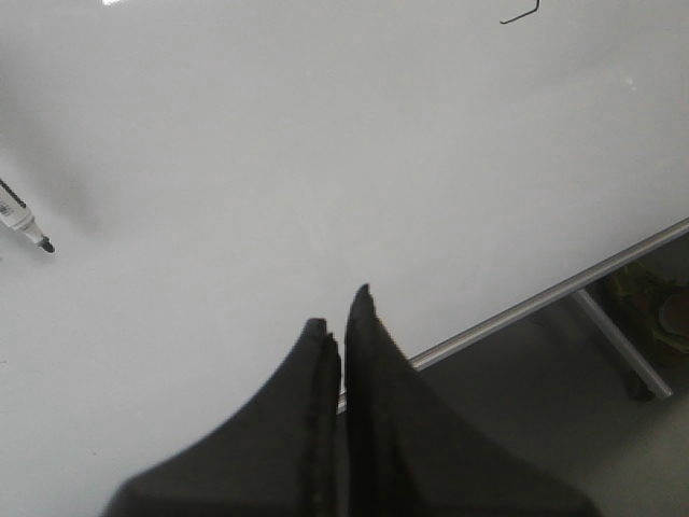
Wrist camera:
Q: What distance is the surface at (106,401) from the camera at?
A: about 37.6 centimeters
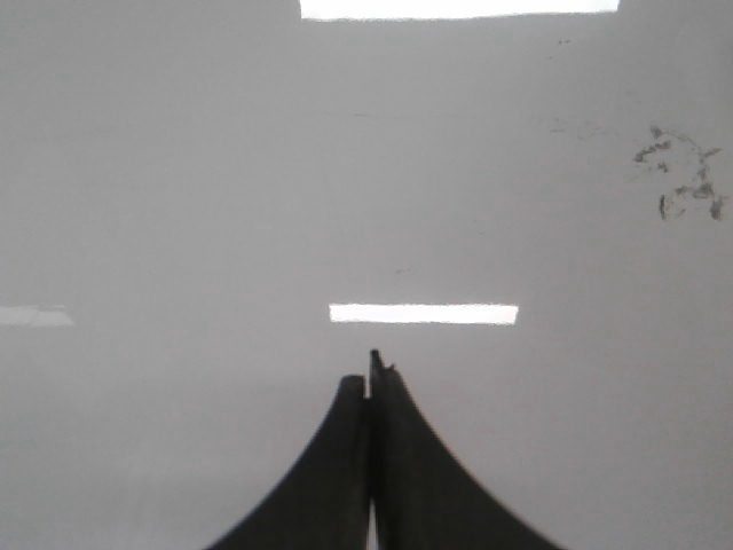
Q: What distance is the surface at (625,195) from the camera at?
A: about 34.2 centimeters
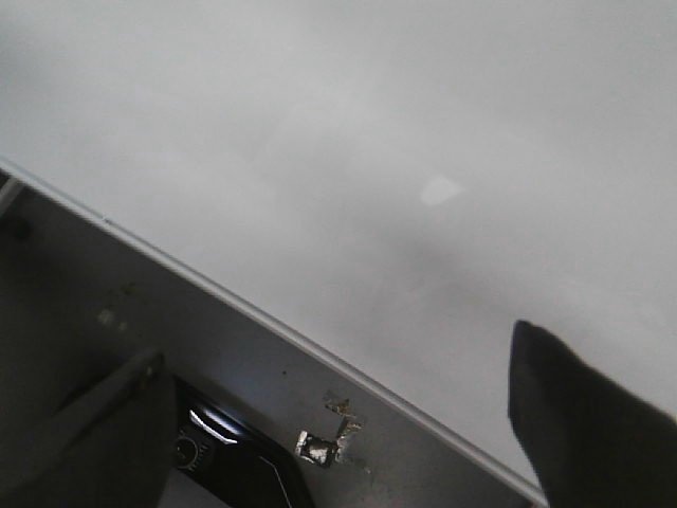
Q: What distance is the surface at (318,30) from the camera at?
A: about 26.1 centimeters
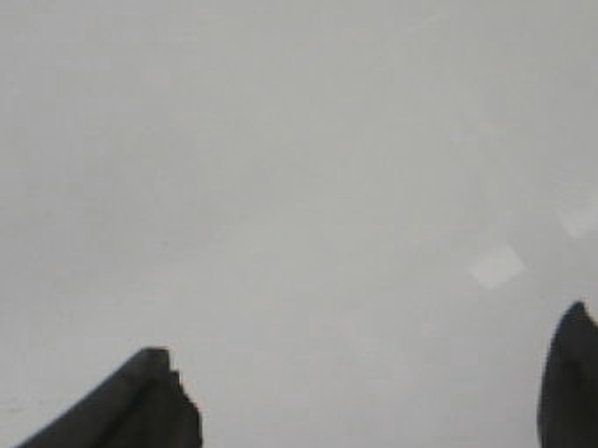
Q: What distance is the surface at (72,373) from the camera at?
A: about 29.8 centimeters
